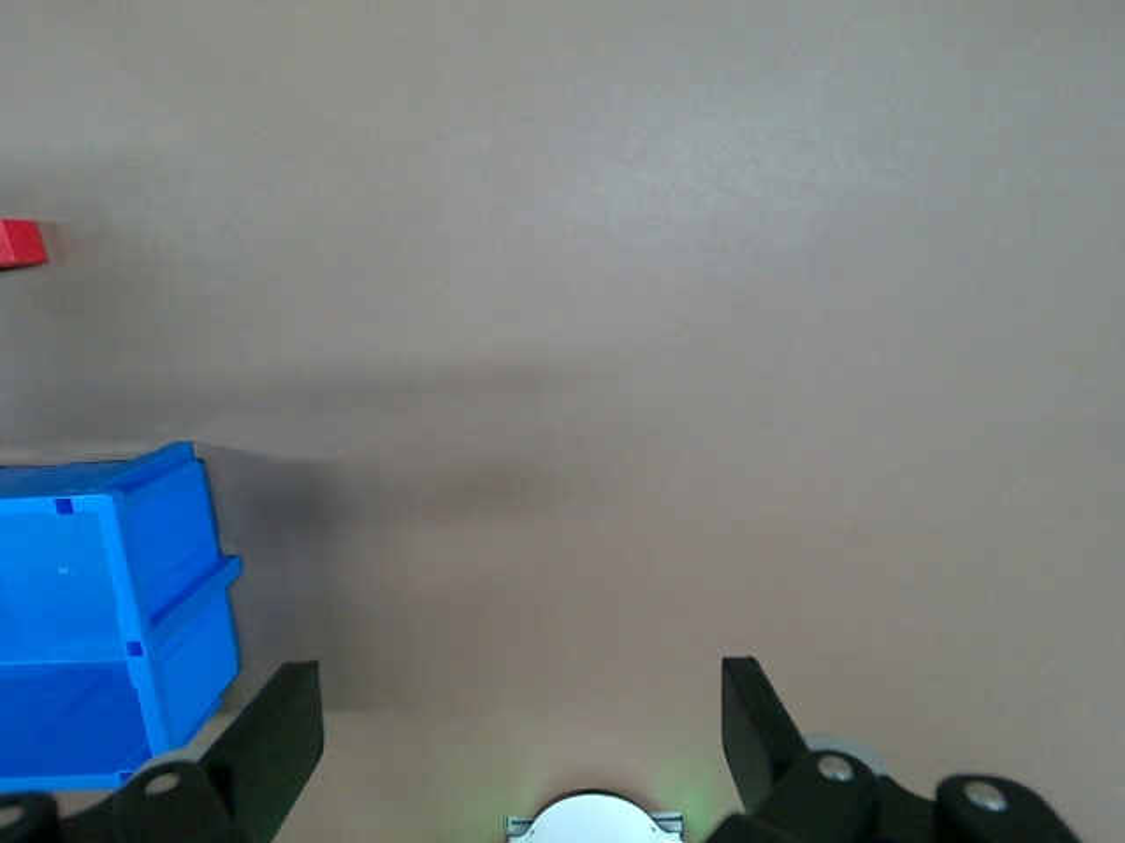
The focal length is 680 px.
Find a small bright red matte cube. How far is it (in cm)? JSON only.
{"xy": [21, 241], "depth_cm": 56.1}
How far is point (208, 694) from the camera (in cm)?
60.8
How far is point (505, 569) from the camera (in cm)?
64.5
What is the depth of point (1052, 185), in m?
0.542
